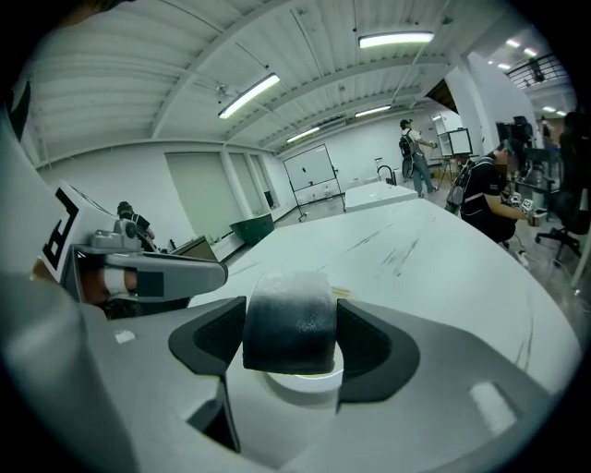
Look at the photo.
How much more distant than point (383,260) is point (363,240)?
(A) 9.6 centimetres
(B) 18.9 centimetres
(A)

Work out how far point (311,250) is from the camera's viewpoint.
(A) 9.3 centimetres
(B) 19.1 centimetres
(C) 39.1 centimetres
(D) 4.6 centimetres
(C)

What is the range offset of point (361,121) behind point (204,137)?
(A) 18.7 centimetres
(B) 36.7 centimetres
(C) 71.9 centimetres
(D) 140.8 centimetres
(D)

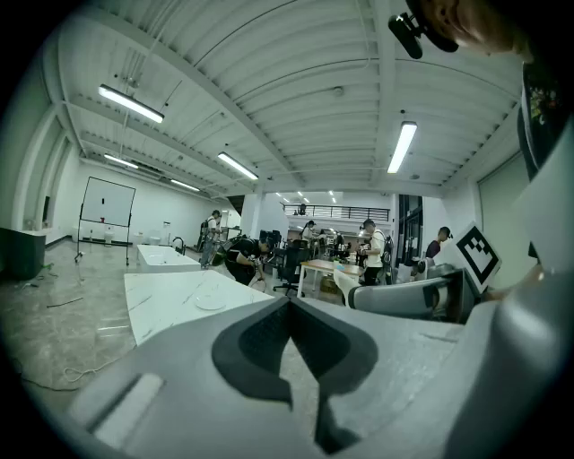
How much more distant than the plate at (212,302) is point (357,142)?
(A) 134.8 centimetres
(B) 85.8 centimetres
(A)

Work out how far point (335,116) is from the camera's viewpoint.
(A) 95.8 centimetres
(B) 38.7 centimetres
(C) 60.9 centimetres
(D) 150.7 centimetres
(D)

